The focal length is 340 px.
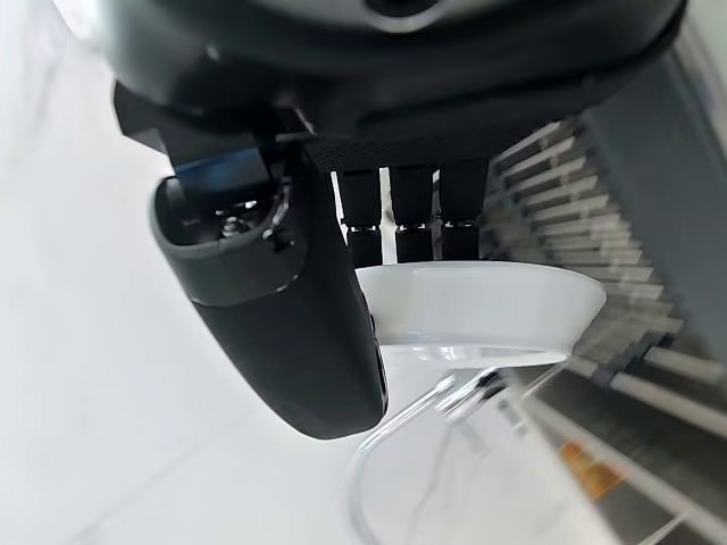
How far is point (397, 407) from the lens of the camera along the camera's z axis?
581 millimetres

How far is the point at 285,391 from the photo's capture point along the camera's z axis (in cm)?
8.4

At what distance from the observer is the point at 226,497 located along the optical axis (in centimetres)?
56.2

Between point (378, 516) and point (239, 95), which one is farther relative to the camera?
point (378, 516)

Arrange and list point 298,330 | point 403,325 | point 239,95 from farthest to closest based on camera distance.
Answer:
point 403,325, point 298,330, point 239,95

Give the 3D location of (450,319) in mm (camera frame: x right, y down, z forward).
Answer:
(32, 14, 126)

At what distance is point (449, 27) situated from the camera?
0.127ft

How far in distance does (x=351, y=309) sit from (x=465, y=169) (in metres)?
0.072

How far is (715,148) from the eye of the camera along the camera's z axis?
10.7cm

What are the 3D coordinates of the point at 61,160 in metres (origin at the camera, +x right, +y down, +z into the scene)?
(-0.467, -0.188, 0.528)

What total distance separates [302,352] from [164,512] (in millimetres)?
678

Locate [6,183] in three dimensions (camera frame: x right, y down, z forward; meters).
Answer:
(-0.550, -0.152, 0.519)

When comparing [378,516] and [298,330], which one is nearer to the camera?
[298,330]

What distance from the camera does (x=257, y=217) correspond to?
2.19 inches

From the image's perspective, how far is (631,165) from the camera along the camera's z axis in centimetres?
13.1

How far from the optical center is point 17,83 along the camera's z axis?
0.519 meters

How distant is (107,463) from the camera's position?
54.3 centimetres

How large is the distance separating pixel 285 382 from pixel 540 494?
28.14 inches

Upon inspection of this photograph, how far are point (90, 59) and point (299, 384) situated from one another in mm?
711

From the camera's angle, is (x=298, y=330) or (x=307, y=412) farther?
(x=307, y=412)

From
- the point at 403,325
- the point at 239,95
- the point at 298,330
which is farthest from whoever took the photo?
the point at 403,325

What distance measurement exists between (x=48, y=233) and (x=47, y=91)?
0.724ft
